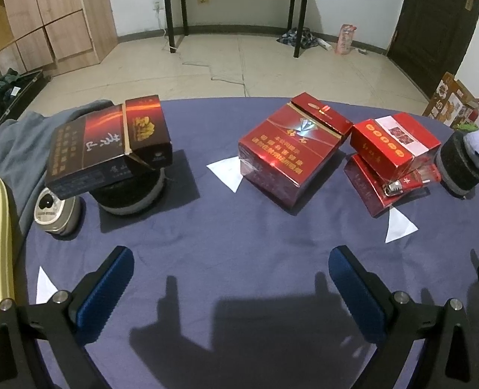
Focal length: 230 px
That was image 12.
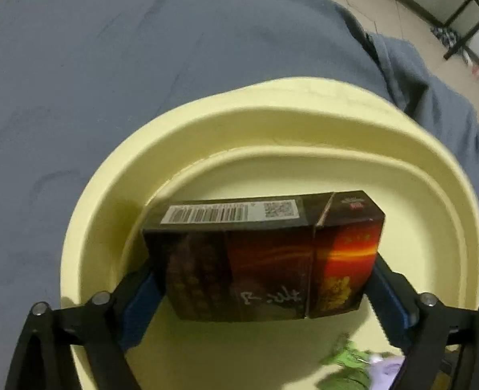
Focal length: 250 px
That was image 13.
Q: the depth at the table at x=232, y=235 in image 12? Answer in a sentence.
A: Seen from the camera, the table at x=232, y=235 in image 12 lies at a depth of 18.0 cm.
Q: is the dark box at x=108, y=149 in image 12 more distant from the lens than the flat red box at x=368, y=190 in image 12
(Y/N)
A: N
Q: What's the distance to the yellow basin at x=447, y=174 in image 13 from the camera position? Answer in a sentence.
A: From the lens, the yellow basin at x=447, y=174 in image 13 is about 10.8 cm away.
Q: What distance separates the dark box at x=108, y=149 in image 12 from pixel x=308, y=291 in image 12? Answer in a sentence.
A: In the real scene, the dark box at x=108, y=149 in image 12 and pixel x=308, y=291 in image 12 are separated by 17.0 cm, point to point.
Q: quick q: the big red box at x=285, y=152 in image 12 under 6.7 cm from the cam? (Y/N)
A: N
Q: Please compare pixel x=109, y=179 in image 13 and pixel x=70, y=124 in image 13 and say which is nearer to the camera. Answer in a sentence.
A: Between pixel x=109, y=179 in image 13 and pixel x=70, y=124 in image 13, the one that comes first in depth is pixel x=109, y=179 in image 13.
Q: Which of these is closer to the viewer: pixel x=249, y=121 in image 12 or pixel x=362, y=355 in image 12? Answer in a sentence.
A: Checking pixel x=249, y=121 in image 12 against pixel x=362, y=355 in image 12, the one with less depth is pixel x=362, y=355 in image 12.
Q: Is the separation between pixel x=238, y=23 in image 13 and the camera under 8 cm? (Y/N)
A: N
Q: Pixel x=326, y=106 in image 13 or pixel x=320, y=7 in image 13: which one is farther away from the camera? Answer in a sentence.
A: Comparing pixel x=326, y=106 in image 13 with pixel x=320, y=7 in image 13, the object at greater depth is pixel x=320, y=7 in image 13.
